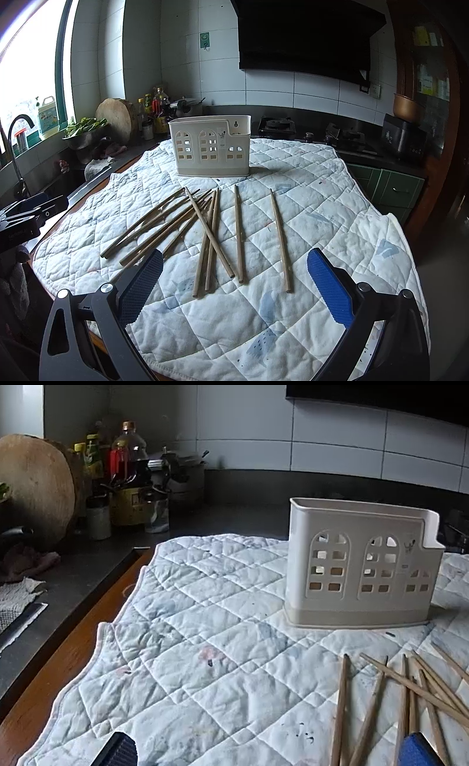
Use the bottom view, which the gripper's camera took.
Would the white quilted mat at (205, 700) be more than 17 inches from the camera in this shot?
Nope

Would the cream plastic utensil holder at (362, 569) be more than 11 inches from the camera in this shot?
Yep

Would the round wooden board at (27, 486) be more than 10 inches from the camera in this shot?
Yep

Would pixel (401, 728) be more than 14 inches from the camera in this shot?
Nope

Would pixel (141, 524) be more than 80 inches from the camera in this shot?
Nope

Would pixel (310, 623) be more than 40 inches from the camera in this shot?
Nope

